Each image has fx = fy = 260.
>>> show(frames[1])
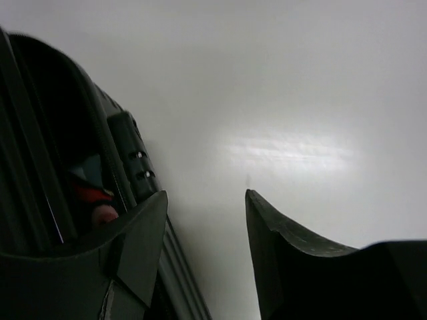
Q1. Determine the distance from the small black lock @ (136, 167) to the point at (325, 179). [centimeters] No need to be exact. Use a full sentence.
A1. The direct distance between the small black lock @ (136, 167) and the point at (325, 179) works out to 18 centimeters.

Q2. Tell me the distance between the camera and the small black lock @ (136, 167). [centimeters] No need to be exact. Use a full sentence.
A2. The estimated depth of the small black lock @ (136, 167) from the camera is 17 centimeters.

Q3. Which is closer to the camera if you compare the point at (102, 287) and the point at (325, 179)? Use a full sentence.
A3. Between the point at (102, 287) and the point at (325, 179), the lens is nearest to the point at (102, 287).

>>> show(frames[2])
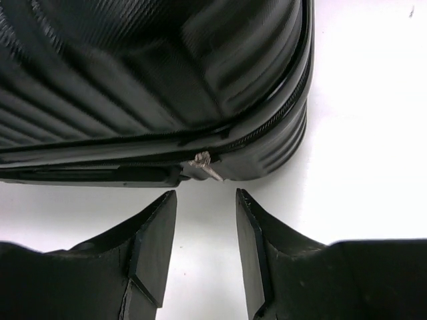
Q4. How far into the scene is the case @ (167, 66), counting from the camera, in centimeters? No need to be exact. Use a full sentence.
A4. In camera coordinates, the case @ (167, 66) has a depth of 9 centimeters.

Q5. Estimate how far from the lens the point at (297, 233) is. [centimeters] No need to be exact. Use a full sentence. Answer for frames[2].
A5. The range from the camera to the point at (297, 233) is 9 centimeters.

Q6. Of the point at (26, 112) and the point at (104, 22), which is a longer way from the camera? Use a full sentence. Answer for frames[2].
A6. Checking the point at (26, 112) against the point at (104, 22), the farther from the camera turns out to be the point at (26, 112).

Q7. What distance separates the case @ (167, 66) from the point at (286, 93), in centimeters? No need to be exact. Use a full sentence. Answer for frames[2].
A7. Measured point to point, the case @ (167, 66) and the point at (286, 93) are 6 centimeters apart.

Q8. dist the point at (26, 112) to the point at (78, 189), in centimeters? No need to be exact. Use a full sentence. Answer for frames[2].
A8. The segment joining the point at (26, 112) and the point at (78, 189) has a length of 23 centimeters.

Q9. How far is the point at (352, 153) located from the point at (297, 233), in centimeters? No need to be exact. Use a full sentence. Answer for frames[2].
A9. Between the point at (352, 153) and the point at (297, 233), the distance is 17 centimeters.

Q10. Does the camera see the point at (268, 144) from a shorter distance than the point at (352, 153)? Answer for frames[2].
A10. Yes.

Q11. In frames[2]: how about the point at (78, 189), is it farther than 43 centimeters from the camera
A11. No.

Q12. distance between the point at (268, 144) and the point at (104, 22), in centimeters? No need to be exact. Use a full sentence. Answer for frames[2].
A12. The Euclidean distance from the point at (268, 144) to the point at (104, 22) measures 11 centimeters.

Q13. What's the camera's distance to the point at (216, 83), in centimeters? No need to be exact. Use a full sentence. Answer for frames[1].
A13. Along the camera's viewing axis, the point at (216, 83) is 28 centimeters out.

